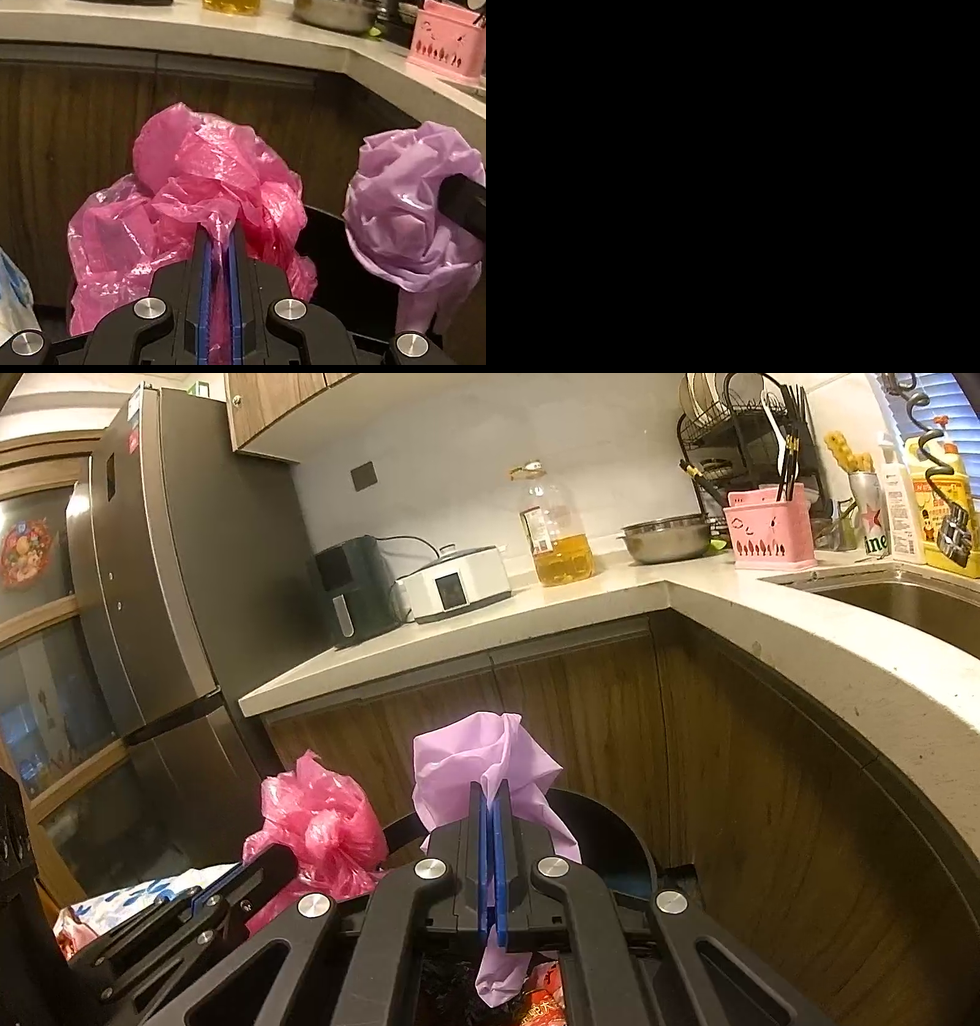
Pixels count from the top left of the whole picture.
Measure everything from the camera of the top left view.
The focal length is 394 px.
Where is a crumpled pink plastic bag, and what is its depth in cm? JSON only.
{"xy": [200, 190], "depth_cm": 12.6}
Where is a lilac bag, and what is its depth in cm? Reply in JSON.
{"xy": [413, 210], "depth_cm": 14.8}
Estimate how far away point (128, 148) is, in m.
0.71
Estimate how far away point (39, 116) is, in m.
0.66
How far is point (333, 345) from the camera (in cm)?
6.7
